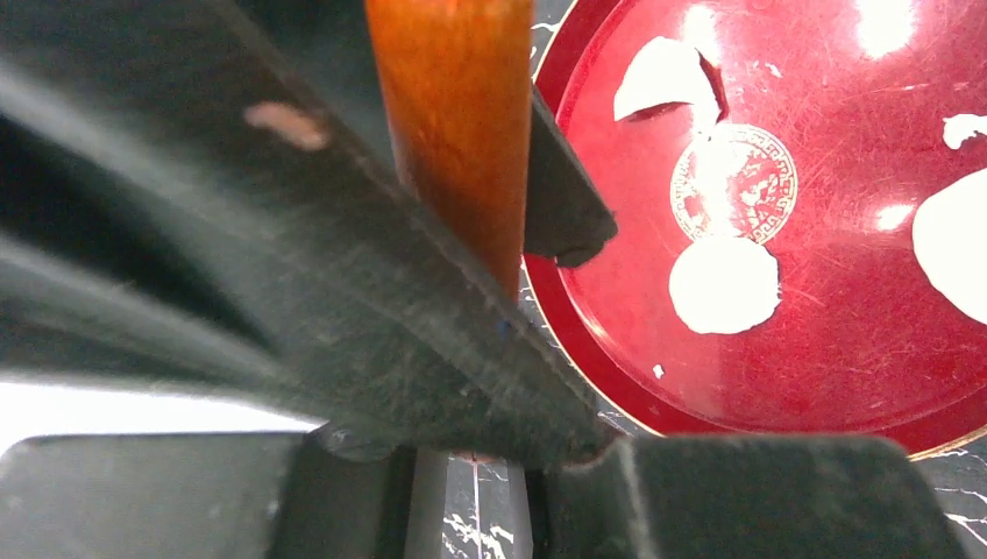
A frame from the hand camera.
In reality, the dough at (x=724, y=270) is 61 millimetres wide.
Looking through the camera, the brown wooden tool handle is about 65 millimetres away.
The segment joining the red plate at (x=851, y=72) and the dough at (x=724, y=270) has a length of 111 millimetres.
